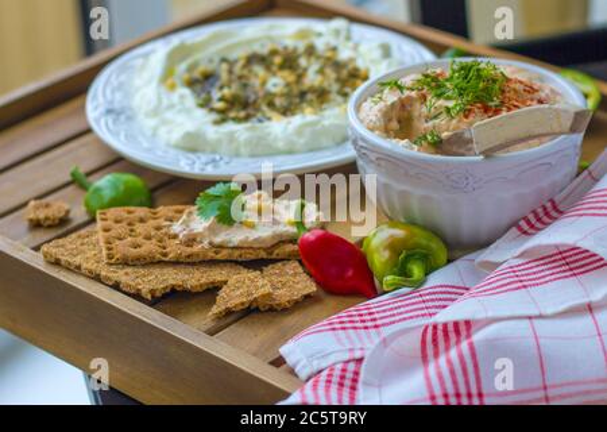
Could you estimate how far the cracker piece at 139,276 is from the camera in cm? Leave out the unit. 85.6
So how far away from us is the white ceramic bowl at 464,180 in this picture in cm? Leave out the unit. 84.6
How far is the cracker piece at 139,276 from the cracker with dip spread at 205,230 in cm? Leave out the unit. 4.4
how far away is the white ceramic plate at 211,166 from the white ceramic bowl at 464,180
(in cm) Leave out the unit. 17.2
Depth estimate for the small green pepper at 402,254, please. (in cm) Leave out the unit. 85.3
